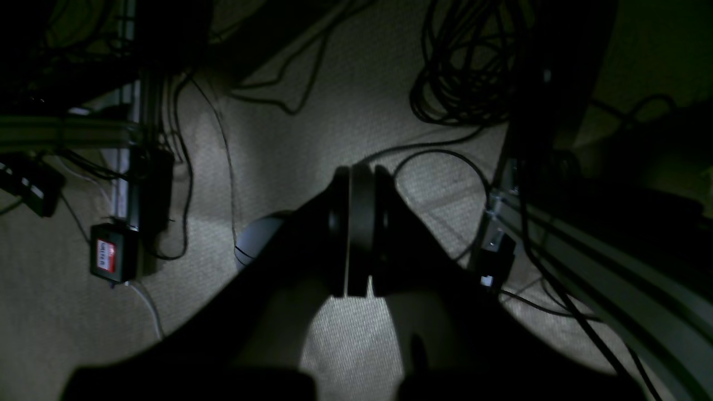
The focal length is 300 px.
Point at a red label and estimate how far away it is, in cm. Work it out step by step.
Pixel: (108, 257)
Edges: (106, 241), (106, 270)
Span in the image = 270 - 241 = 29 px
Physical span ≈ 6.7 cm
Depth = focal length × physical span / span in the image = 300 × 6.7 / 29 = 69.3 cm
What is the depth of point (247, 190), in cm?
66.1
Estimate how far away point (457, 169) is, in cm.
56.2
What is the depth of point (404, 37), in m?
0.54
